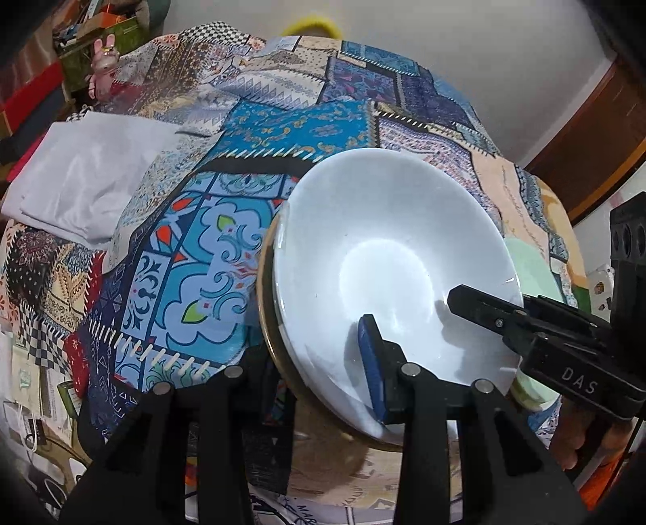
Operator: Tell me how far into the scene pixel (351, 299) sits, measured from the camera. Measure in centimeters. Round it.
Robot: 13 centimeters
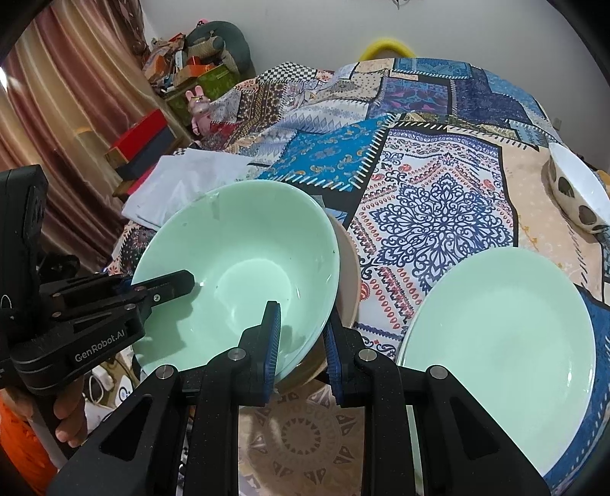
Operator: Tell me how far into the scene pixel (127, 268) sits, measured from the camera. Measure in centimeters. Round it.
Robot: 47 centimeters
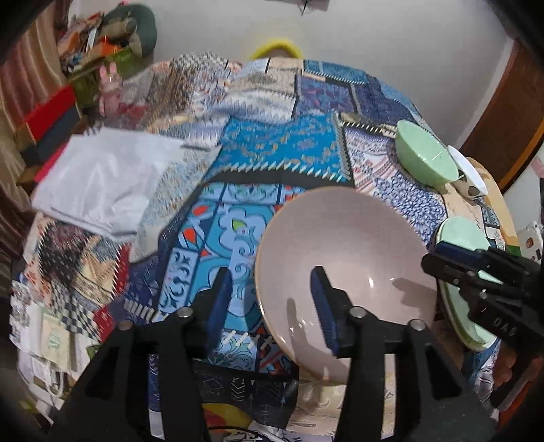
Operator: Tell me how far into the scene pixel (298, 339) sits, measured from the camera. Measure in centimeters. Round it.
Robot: 10 centimeters
